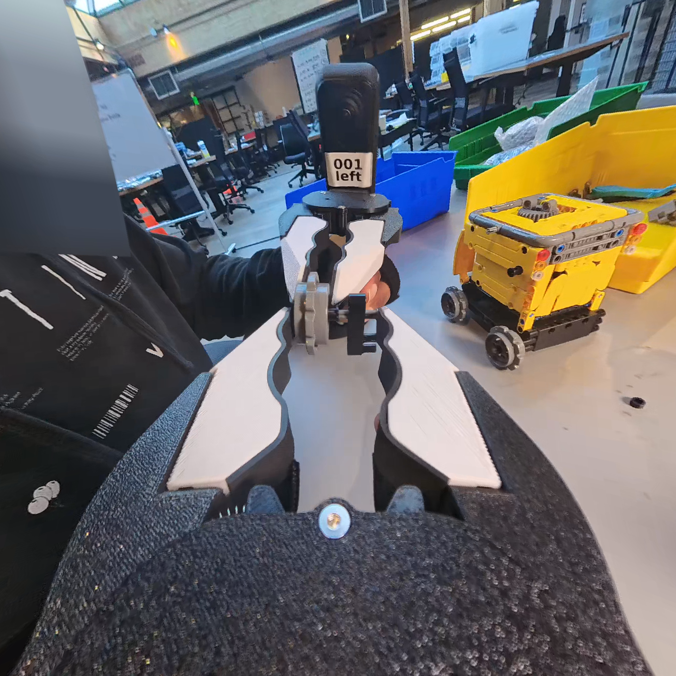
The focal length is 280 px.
Camera distance of the spot at pixel x=150, y=219? Answer in metres.
Answer: 3.01
Distance from camera to the spot at pixel x=124, y=143 minus distance to the spot at pixel x=671, y=360: what is it? Answer in metres.
Answer: 1.99
Which one is less deep in the scene, the spot at pixel x=109, y=644 or the spot at pixel x=63, y=513?
Answer: spot at pixel x=109, y=644
If I drew a straight line from the spot at pixel x=549, y=38 to the spot at pixel x=150, y=219, how long would it be? Answer in metres.
Answer: 5.95
Depth estimate for the spot at pixel x=429, y=145, please. Answer in metres.
Answer: 4.03
Tell me how far into the scene the spot at pixel x=549, y=38 sits, measured from the camera. Answer in metres.
Answer: 4.06
